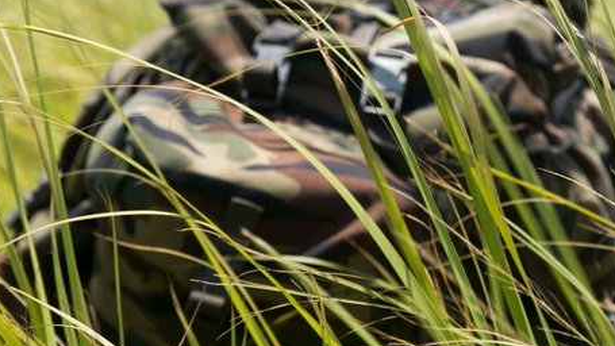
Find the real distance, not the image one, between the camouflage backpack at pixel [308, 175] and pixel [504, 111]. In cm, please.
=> approx. 21.2 cm
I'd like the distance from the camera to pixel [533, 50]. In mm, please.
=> approx. 1337 mm
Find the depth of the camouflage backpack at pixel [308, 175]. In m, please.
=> approx. 1.241 m
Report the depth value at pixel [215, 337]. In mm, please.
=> approx. 1252 mm
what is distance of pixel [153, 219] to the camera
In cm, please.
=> approx. 122.3 cm
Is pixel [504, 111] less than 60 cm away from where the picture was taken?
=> nope
